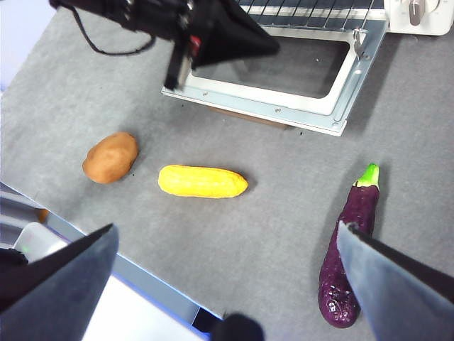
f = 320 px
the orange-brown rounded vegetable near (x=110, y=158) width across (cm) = 6.5
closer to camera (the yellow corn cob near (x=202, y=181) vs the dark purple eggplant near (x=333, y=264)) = dark purple eggplant
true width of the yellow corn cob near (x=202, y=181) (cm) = 4.1
